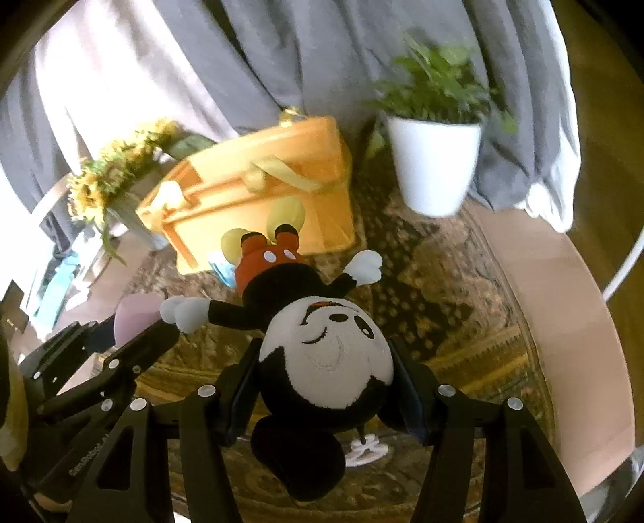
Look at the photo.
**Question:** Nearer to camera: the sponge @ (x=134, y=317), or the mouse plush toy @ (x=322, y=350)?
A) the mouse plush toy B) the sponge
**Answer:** A)

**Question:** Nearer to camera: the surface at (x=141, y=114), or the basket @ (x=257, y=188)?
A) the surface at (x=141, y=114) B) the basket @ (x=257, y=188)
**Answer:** B)

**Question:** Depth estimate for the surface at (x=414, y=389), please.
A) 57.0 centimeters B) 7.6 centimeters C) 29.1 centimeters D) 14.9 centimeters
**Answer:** B)

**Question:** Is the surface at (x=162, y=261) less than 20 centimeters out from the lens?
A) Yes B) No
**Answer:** B)

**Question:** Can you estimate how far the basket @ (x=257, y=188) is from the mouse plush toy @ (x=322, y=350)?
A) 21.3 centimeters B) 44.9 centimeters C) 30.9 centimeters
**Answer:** A)

